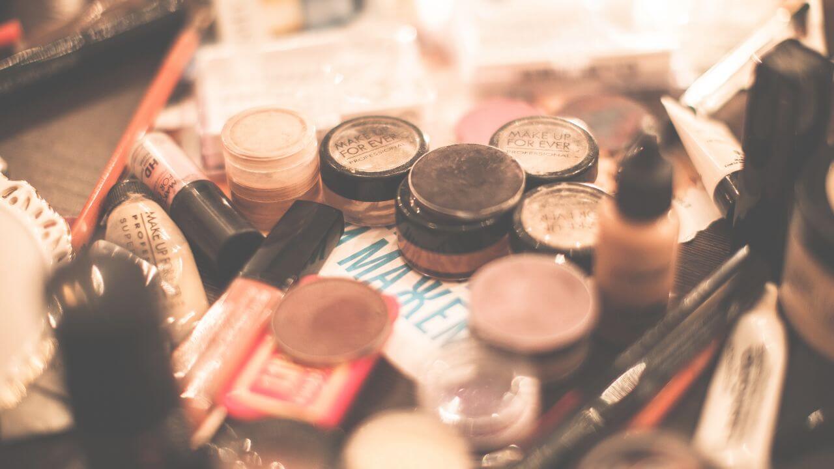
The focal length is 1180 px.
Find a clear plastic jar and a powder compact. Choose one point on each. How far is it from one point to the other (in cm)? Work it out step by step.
Clear plastic jar: pixel (270, 163), depth ≈ 44.4 cm
Powder compact: pixel (458, 208), depth ≈ 41.2 cm
Difference across the image ≈ 7.2 cm
Depth difference = 44.4 - 41.2 = 3.2 cm
Total distance = sqrt(difference across the image^2 + depth difference^2) = sqrt(7.2^2 + 3.2^2) = 7.9 cm
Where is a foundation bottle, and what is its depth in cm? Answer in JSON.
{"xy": [636, 245], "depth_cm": 37.7}
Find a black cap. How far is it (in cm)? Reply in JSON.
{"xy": [113, 346], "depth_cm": 32.5}
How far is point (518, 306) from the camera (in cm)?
38.3
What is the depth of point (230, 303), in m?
0.416
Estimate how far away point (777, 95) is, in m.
0.408
